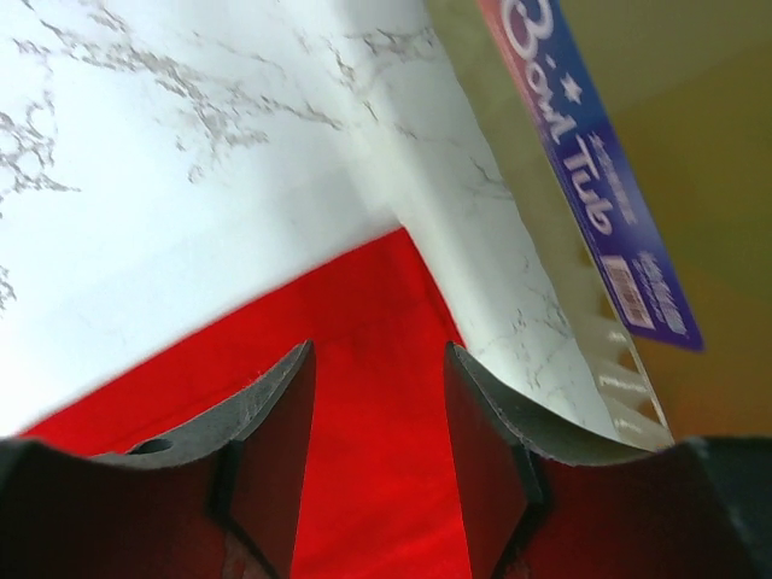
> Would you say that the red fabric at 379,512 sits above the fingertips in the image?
no
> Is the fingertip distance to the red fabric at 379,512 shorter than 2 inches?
no
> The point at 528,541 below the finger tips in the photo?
yes
